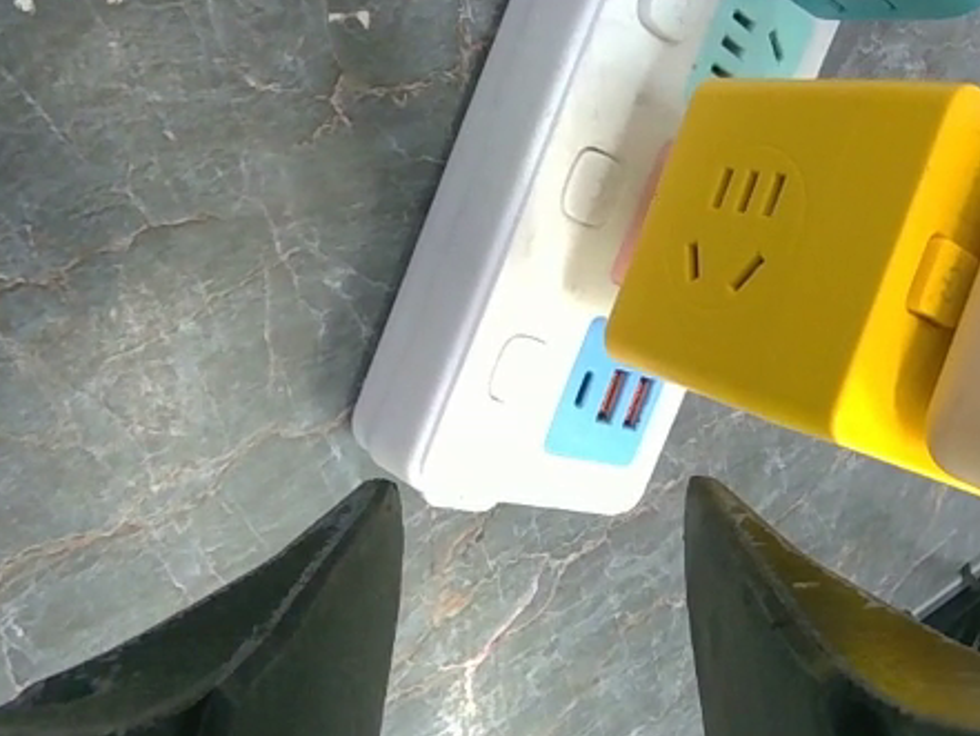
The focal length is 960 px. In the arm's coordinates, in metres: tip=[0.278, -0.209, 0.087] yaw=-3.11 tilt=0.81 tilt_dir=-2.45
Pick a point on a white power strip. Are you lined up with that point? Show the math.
White power strip: pixel (498, 419)
Going straight down, the gripper lands at: (299, 351)
Offset right in the image: about 0.031 m
Offset up in the image: about -0.015 m
Image right, in the arm's axes = (cos(yaw), sin(yaw)) = (cos(-3.11), sin(-3.11)) = (-1.000, -0.032)
Image up, in the arm's axes = (-sin(yaw), cos(yaw)) = (0.032, -1.000)
Move = offset right * image right + offset up * image up = 0.031 * (-1.000, -0.032) + (-0.015) * (0.032, -1.000) = (-0.031, 0.014) m
Goal = tip + move = (0.278, -0.209) + (-0.031, 0.014) = (0.247, -0.195) m
Length of the move = sqrt((-0.031)^2 + 0.014^2) = 0.034 m
Lined up (within 0.02 m)? 0.034 >= 0.02, so no
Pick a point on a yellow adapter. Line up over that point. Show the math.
Yellow adapter: pixel (832, 181)
Going straight down, the gripper lands at: (299, 351)
Offset right in the image: about 0.054 m
Offset up in the image: about 0.043 m
Image right, in the arm's axes = (cos(yaw), sin(yaw)) = (cos(-3.11), sin(-3.11)) = (-1.000, -0.032)
Image up, in the arm's axes = (-sin(yaw), cos(yaw)) = (0.032, -1.000)
Move = offset right * image right + offset up * image up = 0.054 * (-1.000, -0.032) + 0.043 * (0.032, -1.000) = (-0.053, -0.045) m
Goal = tip + move = (0.278, -0.209) + (-0.053, -0.045) = (0.225, -0.254) m
Length of the move = sqrt((-0.053)^2 + (-0.045)^2) = 0.070 m
Lined up already (within 0.02 m)? 0.070 >= 0.02, so no
